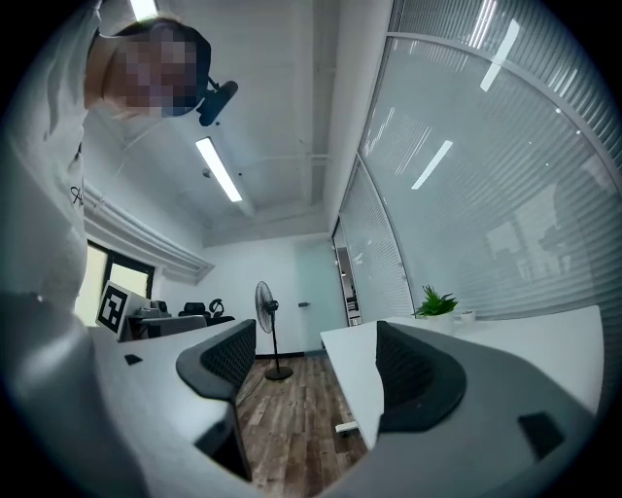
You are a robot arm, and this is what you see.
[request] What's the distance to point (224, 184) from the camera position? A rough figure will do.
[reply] Maybe 187 centimetres.
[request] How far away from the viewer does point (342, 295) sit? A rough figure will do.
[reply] About 265 centimetres from the camera.
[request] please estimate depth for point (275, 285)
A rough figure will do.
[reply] Maybe 271 centimetres.
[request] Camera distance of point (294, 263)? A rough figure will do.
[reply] Maybe 286 centimetres.
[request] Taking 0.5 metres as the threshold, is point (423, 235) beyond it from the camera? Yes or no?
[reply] Yes.
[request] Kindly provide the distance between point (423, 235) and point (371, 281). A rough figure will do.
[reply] Close to 81 centimetres.
